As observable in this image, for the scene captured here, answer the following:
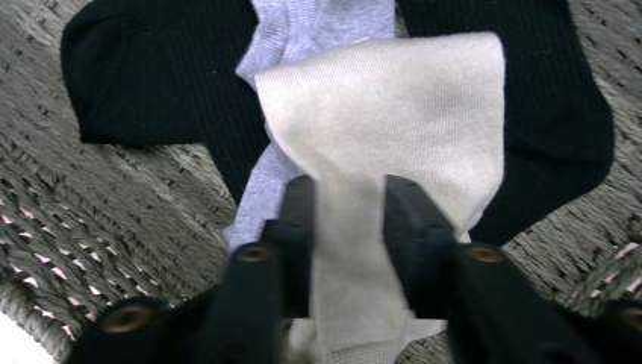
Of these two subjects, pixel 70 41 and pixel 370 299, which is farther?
pixel 70 41

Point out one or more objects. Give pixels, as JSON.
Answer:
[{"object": "cream sock", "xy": [392, 114]}]

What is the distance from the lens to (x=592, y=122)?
0.491ft

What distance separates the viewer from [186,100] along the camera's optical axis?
0.490 feet

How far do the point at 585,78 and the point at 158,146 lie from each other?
205mm

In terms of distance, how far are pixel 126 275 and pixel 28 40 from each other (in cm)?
12.5

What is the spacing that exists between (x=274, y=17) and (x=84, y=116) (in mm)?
99

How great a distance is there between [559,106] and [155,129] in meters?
0.19

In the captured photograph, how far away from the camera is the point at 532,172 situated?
0.508 feet

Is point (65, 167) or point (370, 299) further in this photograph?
point (65, 167)

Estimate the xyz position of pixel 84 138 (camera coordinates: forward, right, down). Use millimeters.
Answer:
(148, -107, -19)

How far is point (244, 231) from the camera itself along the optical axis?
14.1cm

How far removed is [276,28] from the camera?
0.14 metres

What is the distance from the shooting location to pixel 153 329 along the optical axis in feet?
0.17

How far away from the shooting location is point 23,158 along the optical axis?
0.16 m

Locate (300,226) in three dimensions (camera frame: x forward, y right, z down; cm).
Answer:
(7.6, -0.5, 1.0)

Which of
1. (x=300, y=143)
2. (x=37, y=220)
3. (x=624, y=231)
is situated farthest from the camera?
(x=624, y=231)

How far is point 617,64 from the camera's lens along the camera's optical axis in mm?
154
